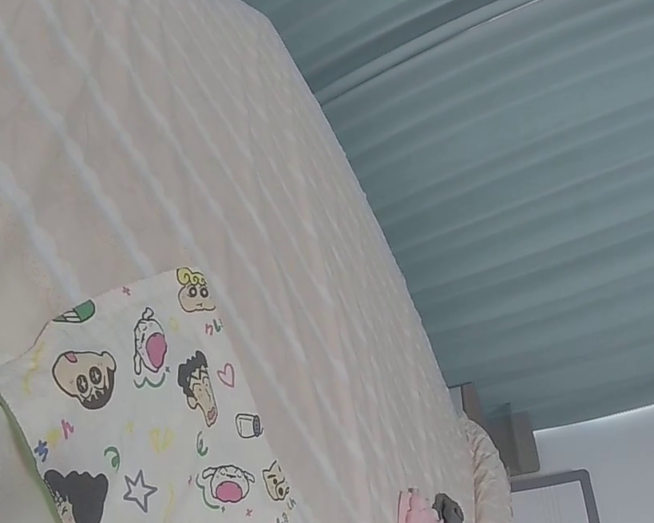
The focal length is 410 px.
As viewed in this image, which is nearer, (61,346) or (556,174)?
(61,346)

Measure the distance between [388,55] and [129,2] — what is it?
1.021 meters

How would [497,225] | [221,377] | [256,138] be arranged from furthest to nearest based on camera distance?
[497,225]
[256,138]
[221,377]

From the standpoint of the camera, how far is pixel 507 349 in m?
1.742

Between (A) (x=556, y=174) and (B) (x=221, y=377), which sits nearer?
(B) (x=221, y=377)

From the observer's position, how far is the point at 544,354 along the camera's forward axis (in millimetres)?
1722

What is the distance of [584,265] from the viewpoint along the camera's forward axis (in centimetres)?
151.7

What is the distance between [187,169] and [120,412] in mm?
288

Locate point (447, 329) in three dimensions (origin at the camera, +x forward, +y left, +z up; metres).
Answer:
(1.744, -0.513, -0.273)

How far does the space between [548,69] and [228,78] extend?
1125mm

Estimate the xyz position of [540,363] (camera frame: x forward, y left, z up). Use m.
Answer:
(1.745, -0.954, -0.413)

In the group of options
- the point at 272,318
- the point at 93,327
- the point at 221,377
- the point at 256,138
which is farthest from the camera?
the point at 256,138

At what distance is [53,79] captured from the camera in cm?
30.5

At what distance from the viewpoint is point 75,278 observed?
10.07 inches

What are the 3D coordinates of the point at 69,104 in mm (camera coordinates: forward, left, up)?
(312, 216, 147)

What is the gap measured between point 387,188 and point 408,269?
333 mm

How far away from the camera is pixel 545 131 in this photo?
1.362m

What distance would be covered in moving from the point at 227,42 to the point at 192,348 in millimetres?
627

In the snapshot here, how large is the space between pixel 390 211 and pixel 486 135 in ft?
1.422

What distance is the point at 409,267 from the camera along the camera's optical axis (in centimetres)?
165.8

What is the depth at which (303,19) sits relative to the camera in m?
1.346

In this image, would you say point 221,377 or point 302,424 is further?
point 302,424

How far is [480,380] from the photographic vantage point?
72.88 inches
